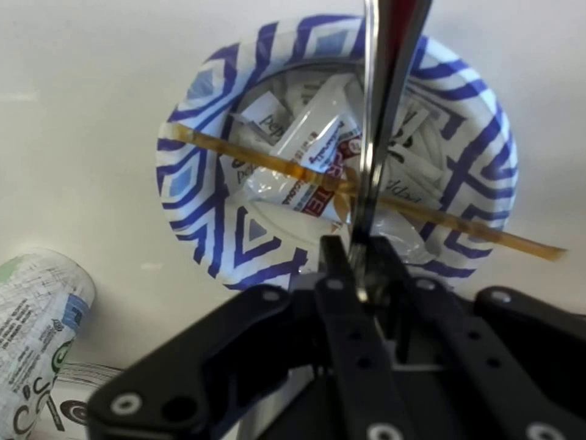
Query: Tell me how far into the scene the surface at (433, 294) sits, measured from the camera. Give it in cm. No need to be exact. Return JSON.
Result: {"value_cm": 12}
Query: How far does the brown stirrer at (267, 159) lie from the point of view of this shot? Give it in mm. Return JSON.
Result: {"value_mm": 180}
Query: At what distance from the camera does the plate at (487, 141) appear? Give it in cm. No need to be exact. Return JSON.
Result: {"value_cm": 17}
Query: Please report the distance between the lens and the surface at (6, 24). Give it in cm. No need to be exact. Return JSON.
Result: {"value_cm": 20}
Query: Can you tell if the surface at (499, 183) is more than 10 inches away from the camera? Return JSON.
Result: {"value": false}
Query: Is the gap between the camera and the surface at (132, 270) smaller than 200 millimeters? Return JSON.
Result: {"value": false}
